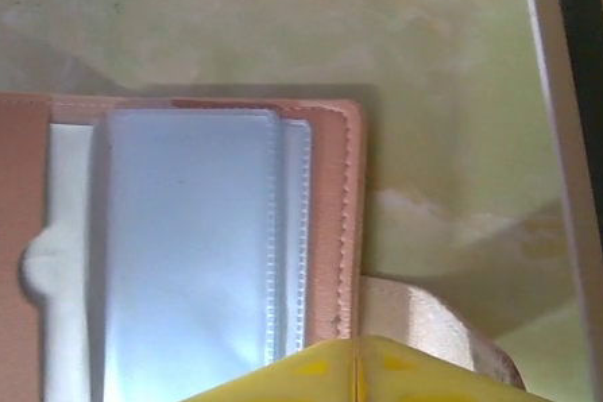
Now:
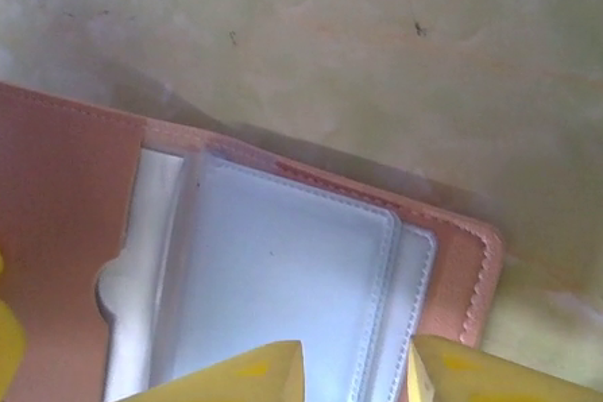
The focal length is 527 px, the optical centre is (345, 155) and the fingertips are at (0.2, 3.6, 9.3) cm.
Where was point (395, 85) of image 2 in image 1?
[244, 27]
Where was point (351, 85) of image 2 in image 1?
[210, 33]
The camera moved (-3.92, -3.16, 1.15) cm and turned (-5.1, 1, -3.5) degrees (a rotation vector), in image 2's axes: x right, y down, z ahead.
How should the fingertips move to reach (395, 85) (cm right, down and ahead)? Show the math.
Match in image 1: (244, 27)
Lens distortion: small
Without the rotation = (244, 27) rotated by (5.1, -1, 3.5) degrees = (241, -31)
Shift in x = 241 − 395 = -154 px
Pixels from centre = 241 − 345 = -104 px
Depth = (focal length × move right − pixels from centre × move ahead) ÷ shift = (527 × (-3.92) − (-104) × 1.15) ÷ (-154) = (-2065.84 − (-119.6)) ÷ (-154) = -1946.24 ÷ (-154) = 12.6 cm
Right of the camera = (x − centre x) × depth ÷ focal length = (395 − 345) × 12.6 ÷ 527 = 1.2 cm
Down from the camera = (y − centre y) × depth ÷ focal length = (85 − 155) × 12.6 ÷ 527 = -1.7 cm
Offset = (right, down, depth) − fingertips = (1.2, -1.7, 12.6) − (0.2, 3.6, 9.3) = (1.0, -5.3, 3.3) cm
Between the fingers? no
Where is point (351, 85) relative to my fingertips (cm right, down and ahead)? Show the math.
Match in image 1: (210, 33)
Lens distortion: small
Without the rotation = (210, 33) rotated by (5.1, -1, 3.5) degrees = (206, -27)
Shift in x = 206 − 351 = -145 px
Pixels from centre = 206 − 345 = -139 px
Depth = (focal length × move right − pixels from centre × move ahead) ÷ shift = (527 × (-3.92) − (-139) × 1.15) ÷ (-145) = (-2065.84 − (-159.85)) ÷ (-145) = -1905.99 ÷ (-145) = 13.1 cm
Right of the camera = (x − centre x) × depth ÷ focal length = (351 − 345) × 13.1 ÷ 527 = 0.1 cm
Down from the camera = (y − centre y) × depth ÷ focal length = (85 − 155) × 13.1 ÷ 527 = -1.7 cm
Offset = (right, down, depth) − fingertips = (0.1, -1.7, 13.1) − (0.2, 3.6, 9.3) = (-0.1, -5.3, 3.8) cm
Between the fingers? no
